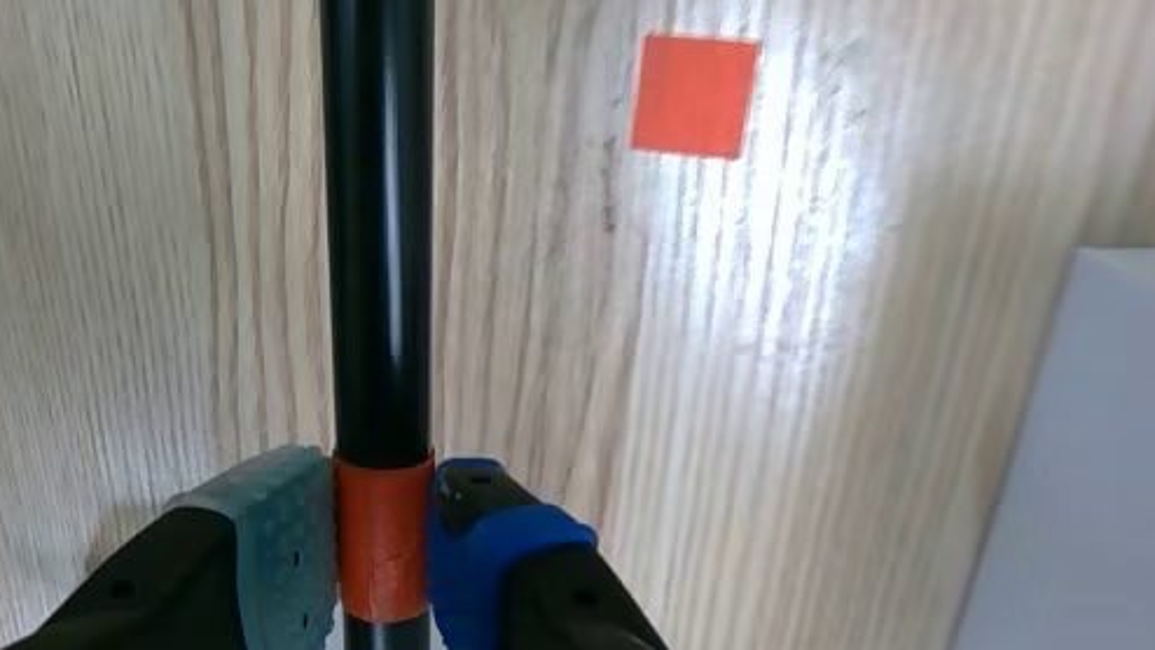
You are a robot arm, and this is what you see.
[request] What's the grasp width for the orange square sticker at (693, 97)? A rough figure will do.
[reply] About 2 centimetres across.
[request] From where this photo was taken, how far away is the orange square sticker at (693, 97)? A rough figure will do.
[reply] Somewhere near 15 centimetres.
